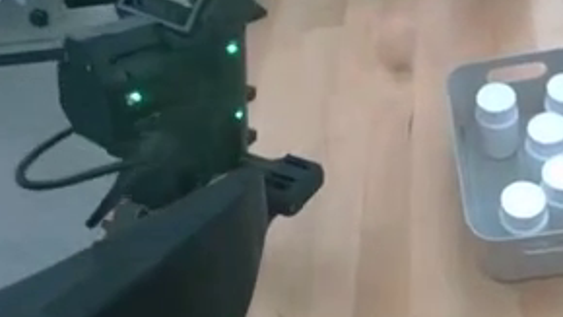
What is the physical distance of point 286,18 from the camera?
0.842 metres

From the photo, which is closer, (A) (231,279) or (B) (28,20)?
(A) (231,279)

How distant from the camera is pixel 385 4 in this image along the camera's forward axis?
2.625 ft

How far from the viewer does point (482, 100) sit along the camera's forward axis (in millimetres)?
560

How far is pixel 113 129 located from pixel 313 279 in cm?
23.8

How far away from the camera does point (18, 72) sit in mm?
2461

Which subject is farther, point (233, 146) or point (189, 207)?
point (233, 146)

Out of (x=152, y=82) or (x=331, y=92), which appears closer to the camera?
(x=152, y=82)

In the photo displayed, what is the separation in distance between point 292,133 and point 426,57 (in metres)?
0.179

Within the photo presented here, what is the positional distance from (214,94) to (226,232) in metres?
0.386

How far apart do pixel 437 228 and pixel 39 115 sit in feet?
6.364

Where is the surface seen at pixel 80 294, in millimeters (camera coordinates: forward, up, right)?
(73, -14, -20)

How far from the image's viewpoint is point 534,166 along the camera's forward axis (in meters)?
0.545

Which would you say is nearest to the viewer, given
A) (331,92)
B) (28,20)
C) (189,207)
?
(189,207)

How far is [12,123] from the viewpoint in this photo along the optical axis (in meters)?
2.279

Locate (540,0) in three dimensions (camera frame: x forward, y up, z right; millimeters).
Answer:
(718, 192, 315)

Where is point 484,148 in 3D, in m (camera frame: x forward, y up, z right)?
(0.600, 0.009, 0.199)

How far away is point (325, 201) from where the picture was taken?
637 mm

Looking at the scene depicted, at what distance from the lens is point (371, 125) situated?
2.230ft

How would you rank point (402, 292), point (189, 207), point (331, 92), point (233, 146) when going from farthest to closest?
point (331, 92)
point (402, 292)
point (233, 146)
point (189, 207)

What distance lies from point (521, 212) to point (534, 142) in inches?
3.14

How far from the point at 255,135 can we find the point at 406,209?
0.545ft

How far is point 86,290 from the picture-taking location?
74mm
